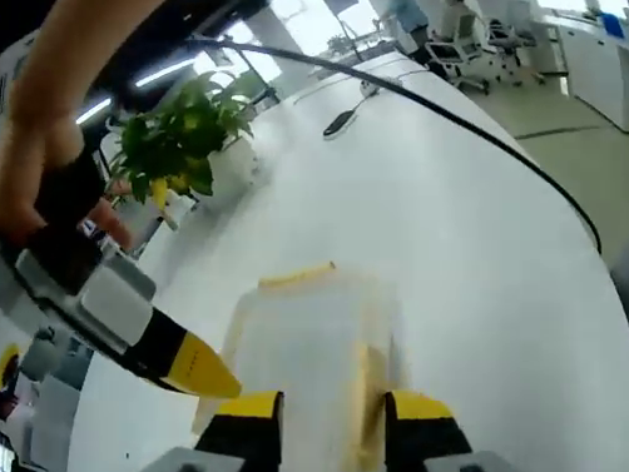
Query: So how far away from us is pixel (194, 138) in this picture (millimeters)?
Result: 468mm
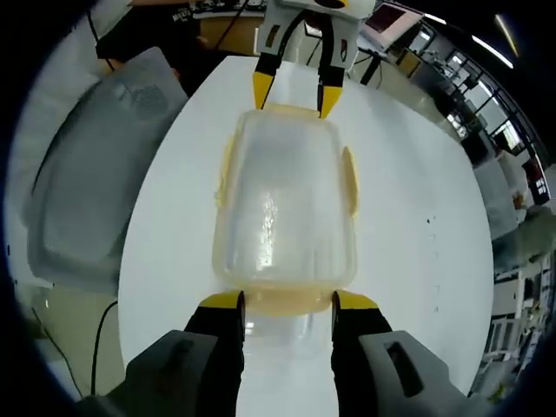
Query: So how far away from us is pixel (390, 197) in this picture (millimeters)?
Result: 328mm
